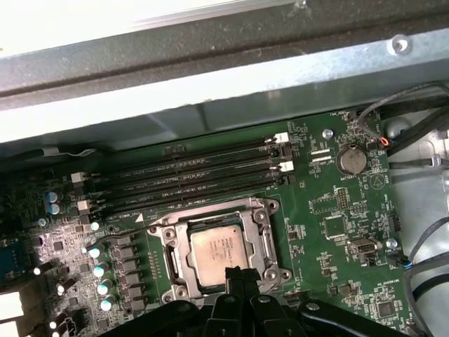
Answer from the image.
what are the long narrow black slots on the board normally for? They hold memory modules.
Determine the physical width of the coin battery at (350, 159). Round it. Write numbers in words. one inch
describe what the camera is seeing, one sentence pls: A green circuit board with a processor socket, memory slots and a round coin cell sits inside a metal chassis, with a black gripper poking in at the bottom.
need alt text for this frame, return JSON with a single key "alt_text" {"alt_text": "Black gripper in front of a green motherboard mounted in a metal case, with cables along the right side"}
